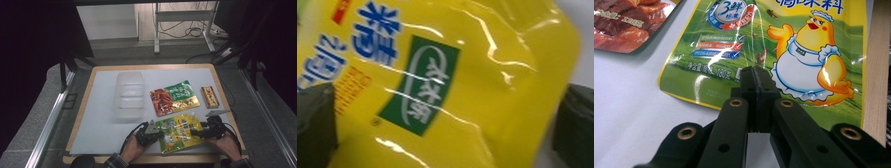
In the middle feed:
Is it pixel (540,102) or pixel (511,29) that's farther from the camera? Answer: Pixel (511,29).
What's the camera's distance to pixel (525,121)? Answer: 9.6 centimeters.
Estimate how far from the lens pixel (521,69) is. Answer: 10.4 centimeters.
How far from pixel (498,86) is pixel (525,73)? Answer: 1.0 centimeters.
